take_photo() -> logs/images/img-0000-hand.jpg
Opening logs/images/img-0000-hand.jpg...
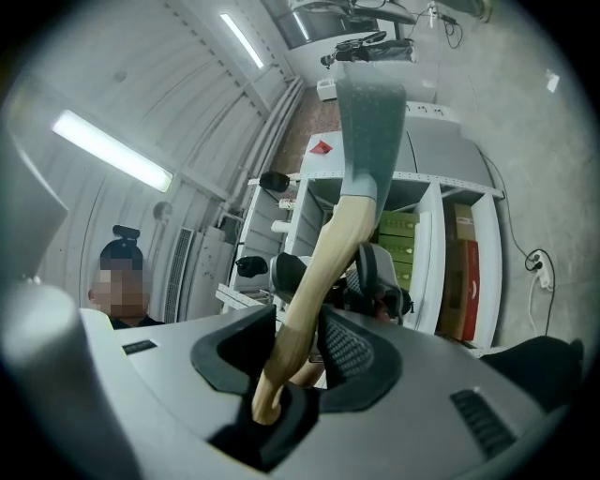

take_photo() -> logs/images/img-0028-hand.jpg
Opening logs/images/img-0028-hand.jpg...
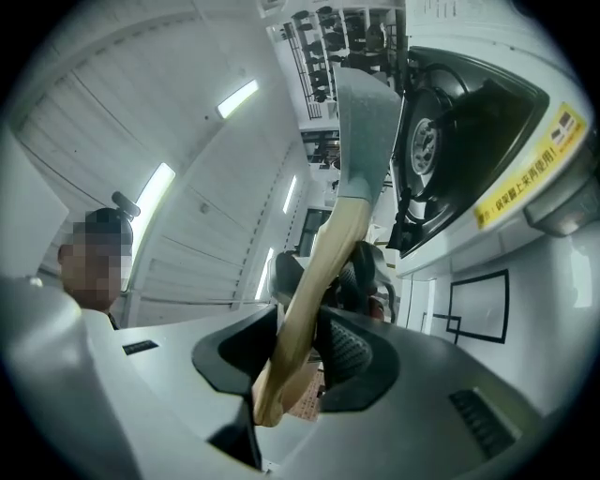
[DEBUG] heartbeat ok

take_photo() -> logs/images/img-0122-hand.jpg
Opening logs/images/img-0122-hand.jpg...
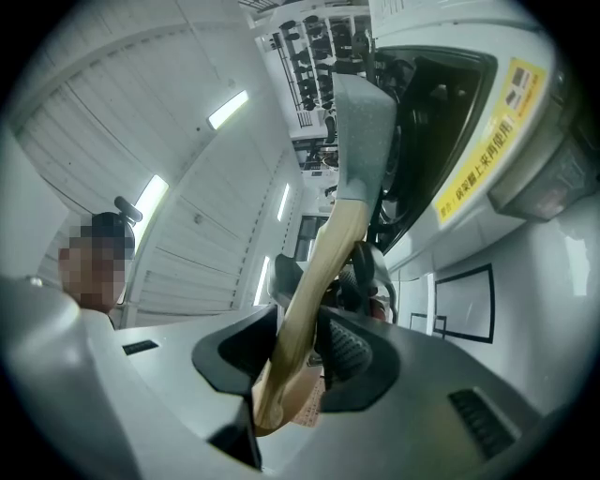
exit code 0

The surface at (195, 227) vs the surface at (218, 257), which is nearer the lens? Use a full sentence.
From the camera's viewpoint, the closer of the surface at (195, 227) and the surface at (218, 257) is the surface at (195, 227).
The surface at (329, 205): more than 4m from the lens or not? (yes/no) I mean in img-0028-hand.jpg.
yes
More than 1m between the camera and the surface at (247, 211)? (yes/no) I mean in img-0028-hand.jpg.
yes
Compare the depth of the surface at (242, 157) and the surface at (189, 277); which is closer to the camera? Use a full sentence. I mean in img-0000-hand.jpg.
Between the surface at (242, 157) and the surface at (189, 277), the lens is nearest to the surface at (189, 277).
